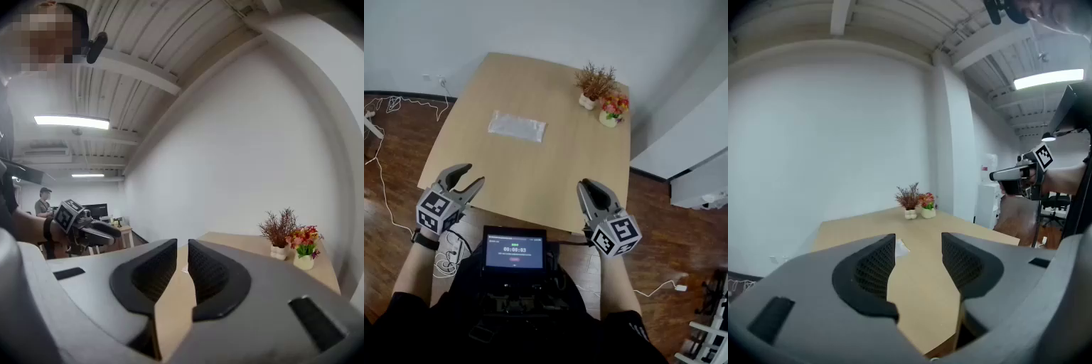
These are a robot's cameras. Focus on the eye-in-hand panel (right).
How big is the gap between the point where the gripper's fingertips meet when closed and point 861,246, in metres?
0.065

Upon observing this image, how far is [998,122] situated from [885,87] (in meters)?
3.341

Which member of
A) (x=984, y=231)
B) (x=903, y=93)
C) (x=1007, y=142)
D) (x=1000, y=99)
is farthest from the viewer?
(x=1007, y=142)

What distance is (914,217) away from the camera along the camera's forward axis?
823mm

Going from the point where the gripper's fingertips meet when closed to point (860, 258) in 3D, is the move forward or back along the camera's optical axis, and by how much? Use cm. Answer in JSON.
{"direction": "back", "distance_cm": 4.7}

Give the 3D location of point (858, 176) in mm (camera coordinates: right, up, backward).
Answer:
(-471, 55, -954)

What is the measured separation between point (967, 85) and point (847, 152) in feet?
8.883

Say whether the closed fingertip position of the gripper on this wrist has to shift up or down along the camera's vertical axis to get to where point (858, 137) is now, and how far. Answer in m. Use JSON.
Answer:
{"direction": "up", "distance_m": 0.471}

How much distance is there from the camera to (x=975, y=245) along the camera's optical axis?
6.9 centimetres

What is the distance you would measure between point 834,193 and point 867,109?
86.4 cm

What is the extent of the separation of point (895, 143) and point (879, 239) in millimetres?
1101

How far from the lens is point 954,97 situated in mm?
1140

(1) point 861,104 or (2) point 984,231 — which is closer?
(2) point 984,231

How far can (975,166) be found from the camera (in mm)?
1379

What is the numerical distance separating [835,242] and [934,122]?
62.86 inches

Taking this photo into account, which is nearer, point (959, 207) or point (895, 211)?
point (895, 211)

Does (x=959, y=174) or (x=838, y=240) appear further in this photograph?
(x=959, y=174)

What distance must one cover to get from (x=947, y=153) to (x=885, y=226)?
40.43 inches

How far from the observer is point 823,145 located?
0.782 m

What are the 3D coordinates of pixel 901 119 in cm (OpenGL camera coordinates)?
(-10.5, 69.8, -109.1)

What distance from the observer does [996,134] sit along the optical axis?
229.4cm

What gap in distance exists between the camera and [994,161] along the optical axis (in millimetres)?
1348

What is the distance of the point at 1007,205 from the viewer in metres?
2.399

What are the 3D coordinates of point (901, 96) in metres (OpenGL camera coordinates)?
(-0.109, 0.993, -1.063)

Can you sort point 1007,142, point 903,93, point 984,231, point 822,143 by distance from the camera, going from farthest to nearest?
1. point 1007,142
2. point 903,93
3. point 822,143
4. point 984,231

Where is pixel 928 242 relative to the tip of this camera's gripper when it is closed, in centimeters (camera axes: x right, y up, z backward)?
(8.0, -27.8, -42.9)

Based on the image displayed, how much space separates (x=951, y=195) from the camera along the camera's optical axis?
1.245m
